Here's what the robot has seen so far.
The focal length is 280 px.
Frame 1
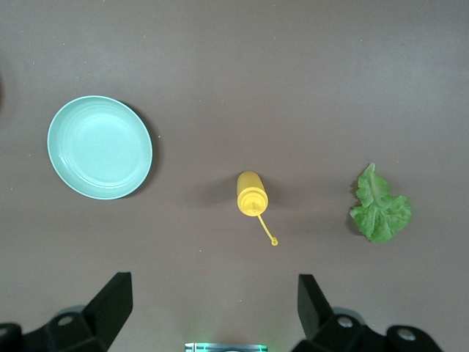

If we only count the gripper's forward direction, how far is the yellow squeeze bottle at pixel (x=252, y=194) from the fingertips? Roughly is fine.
I'd say 271 mm.
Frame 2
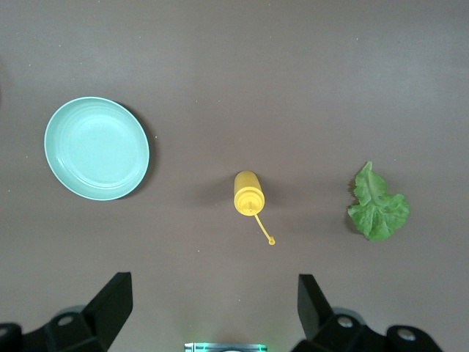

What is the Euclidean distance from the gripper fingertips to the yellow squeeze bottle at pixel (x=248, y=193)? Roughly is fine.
274 mm from the fingertips.
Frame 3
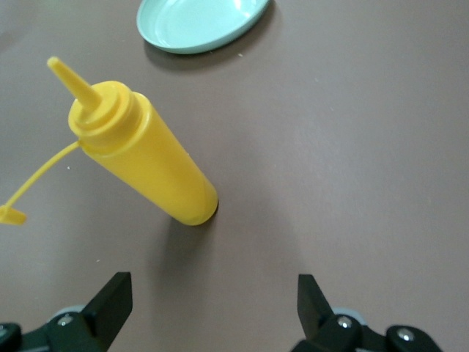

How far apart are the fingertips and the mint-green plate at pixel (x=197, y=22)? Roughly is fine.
Roughly 368 mm.
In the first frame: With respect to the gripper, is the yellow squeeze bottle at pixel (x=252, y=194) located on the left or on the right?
For the yellow squeeze bottle at pixel (x=252, y=194), it's right.
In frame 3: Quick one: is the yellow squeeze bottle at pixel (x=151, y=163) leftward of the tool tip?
Yes
